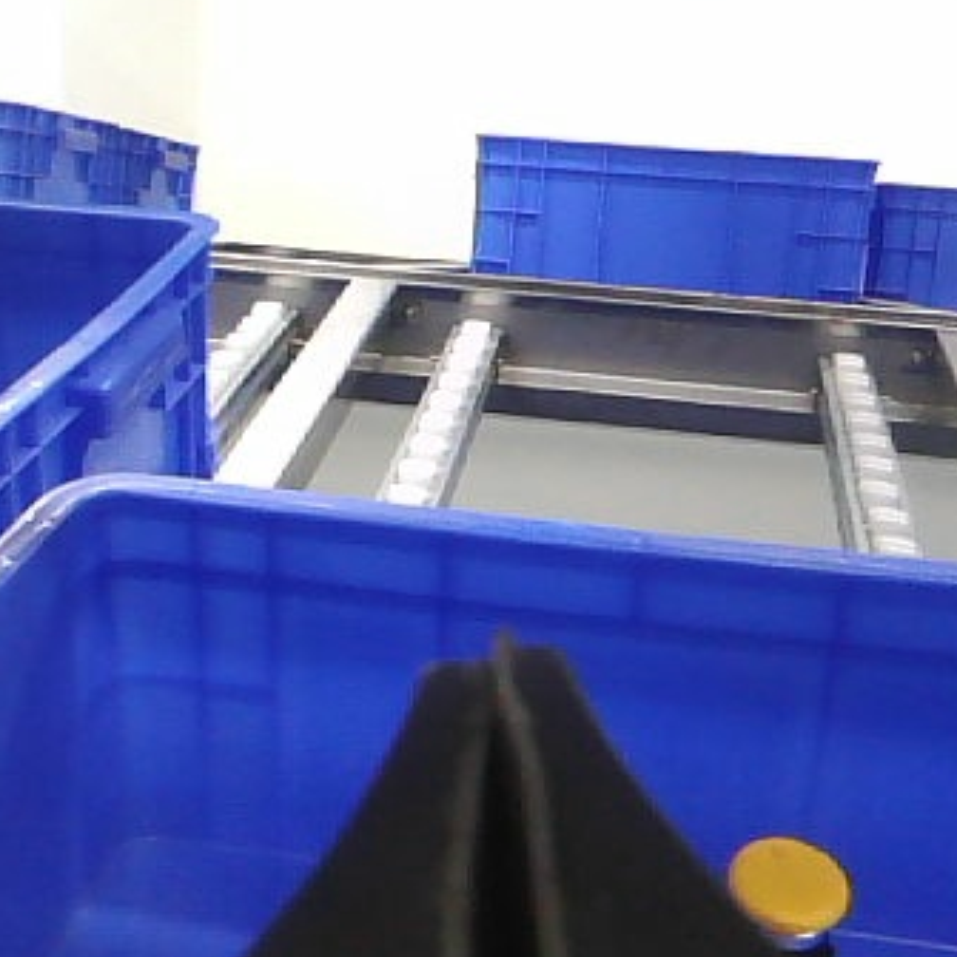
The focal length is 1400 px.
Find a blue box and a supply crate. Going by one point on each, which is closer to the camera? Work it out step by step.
Blue box: at (585, 212), depth ≈ 150.9 cm
Supply crate: at (66, 365), depth ≈ 62.1 cm
Comparison: 62.1 < 150.9
Closer to the camera: supply crate
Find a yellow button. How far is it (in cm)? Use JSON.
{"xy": [790, 881], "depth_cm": 45.5}
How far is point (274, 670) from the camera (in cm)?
52.7
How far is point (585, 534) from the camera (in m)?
0.492
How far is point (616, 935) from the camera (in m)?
0.074
